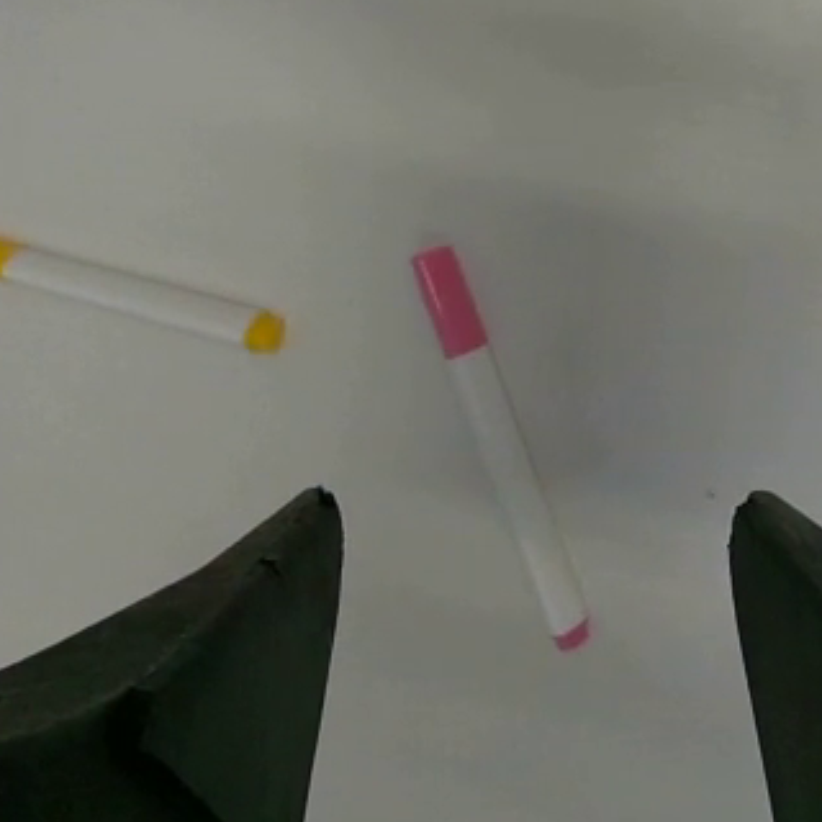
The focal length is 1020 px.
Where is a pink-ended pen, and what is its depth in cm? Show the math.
Pixel: (499, 440)
Edges: (429, 250), (576, 645)
Apparent span = sqrt((576 - 429)**2 + (645 - 250)**2) = 421 px
Actual span ~ 12.2 cm
Distance = focal length * actual span / apparent span = 1020 * 12.2 / 421 = 29.6 cm
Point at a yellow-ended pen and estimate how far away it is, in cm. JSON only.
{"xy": [101, 288], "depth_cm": 31.2}
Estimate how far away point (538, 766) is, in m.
0.32
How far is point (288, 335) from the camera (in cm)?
30.1
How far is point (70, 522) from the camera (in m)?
0.34
